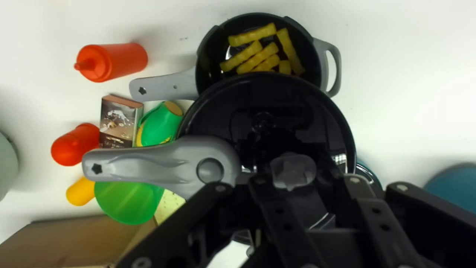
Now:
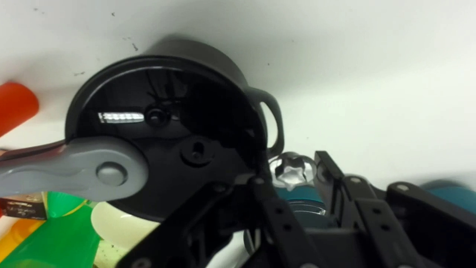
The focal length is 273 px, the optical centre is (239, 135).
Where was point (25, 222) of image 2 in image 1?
hidden
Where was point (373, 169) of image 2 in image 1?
[406, 144]
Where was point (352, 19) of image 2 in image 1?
[395, 10]
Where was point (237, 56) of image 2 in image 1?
hidden
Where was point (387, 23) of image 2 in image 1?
[423, 14]
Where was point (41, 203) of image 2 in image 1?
[131, 141]
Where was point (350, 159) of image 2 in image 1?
[386, 132]
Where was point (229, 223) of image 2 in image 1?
on the gripper
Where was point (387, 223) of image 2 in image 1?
on the gripper
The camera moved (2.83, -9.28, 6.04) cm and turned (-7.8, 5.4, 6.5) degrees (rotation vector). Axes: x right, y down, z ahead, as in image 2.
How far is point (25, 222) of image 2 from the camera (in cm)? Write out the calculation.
Match in image 1: hidden, so can't triangulate
Depth by eye ≈ 30.0 cm
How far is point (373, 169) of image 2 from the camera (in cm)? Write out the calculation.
Match in image 1: (406, 144)
Lens distortion: small
With the camera's turn undone = (406, 144) rotated by (7.8, -5.4, -6.5) degrees = (372, 90)
Disparity in y = 90 − 169 = -79 px
Pixels from centre = 90 − 135 = -45 px
Depth = (focal length × move down − pixels from centre × move ahead) ÷ disparity = (273 × (-9.28) − (-45) × 6.04) ÷ (-79) = (-2533.44 − (-271.8)) ÷ (-79) = -2261.64 ÷ (-79) = 28.6 cm
